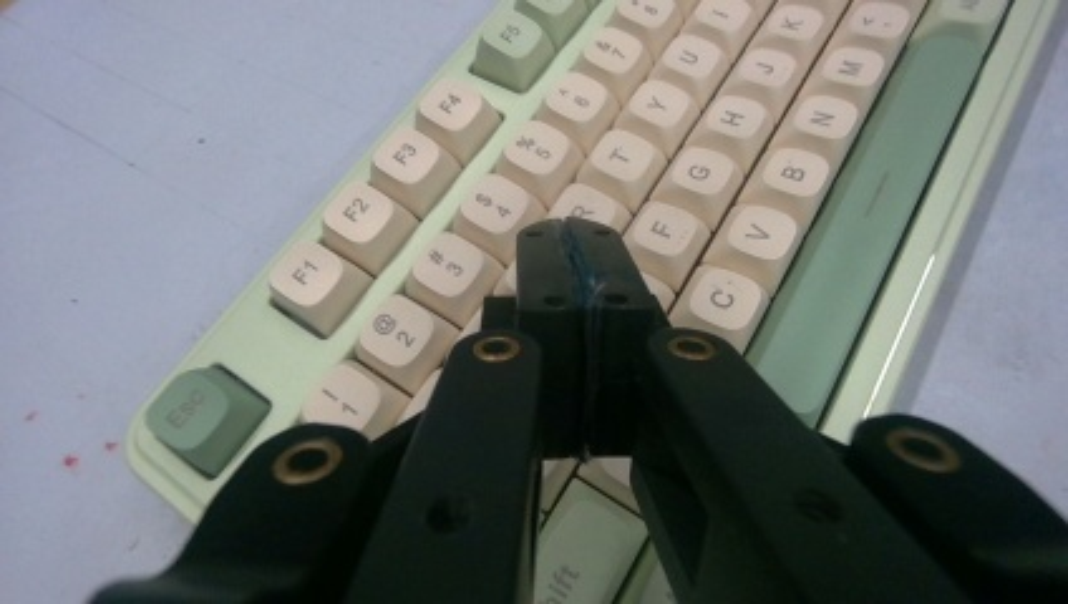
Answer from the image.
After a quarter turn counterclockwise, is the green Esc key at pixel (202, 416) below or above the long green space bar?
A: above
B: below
B: below

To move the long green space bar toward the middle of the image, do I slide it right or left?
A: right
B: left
B: left

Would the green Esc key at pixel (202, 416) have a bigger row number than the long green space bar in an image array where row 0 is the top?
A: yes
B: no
A: yes

